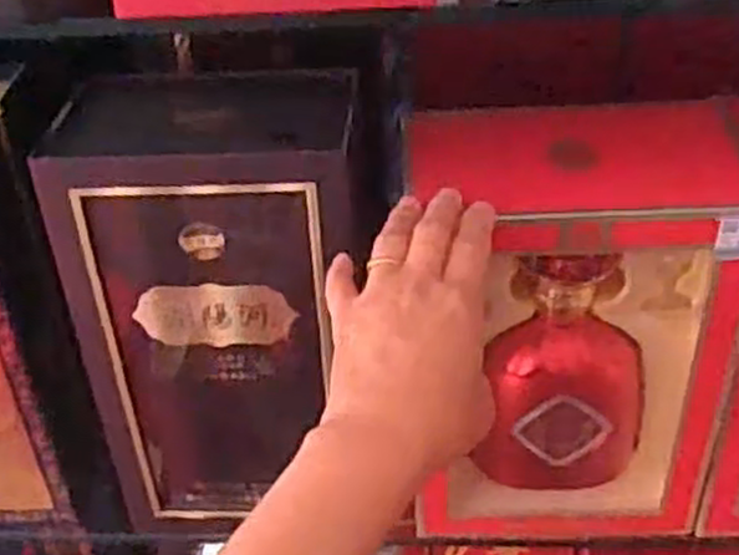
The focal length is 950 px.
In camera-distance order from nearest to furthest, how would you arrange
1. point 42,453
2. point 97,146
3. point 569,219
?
1. point 569,219
2. point 97,146
3. point 42,453

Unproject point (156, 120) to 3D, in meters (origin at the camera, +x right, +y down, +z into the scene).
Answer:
(-0.123, -0.090, 0.543)

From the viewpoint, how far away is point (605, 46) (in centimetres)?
53.3

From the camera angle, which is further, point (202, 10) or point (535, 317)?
point (535, 317)

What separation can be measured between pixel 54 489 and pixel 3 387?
0.094 meters

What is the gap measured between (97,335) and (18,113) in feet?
0.449

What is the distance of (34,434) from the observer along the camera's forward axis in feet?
2.049

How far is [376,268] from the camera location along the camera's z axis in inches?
17.45

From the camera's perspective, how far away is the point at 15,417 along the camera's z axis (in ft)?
2.025

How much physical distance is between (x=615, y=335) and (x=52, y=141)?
350 millimetres

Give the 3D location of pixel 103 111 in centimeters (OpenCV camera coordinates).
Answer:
(-15.0, -9.4, 53.4)

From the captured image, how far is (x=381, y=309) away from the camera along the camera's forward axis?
425 mm

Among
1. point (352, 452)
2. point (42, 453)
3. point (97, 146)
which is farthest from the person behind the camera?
point (42, 453)

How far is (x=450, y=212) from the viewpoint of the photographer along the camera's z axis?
0.472 meters

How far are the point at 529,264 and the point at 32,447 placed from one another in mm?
351

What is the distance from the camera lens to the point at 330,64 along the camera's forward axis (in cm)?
54.1

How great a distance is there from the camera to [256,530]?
0.344m

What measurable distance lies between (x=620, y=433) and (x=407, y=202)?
235 mm

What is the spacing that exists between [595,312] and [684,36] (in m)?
0.165

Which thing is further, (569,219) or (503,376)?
(503,376)

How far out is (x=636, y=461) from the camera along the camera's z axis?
625mm

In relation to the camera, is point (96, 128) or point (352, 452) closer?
point (352, 452)

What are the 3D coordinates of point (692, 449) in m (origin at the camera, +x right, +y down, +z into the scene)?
(0.202, 0.108, 0.597)
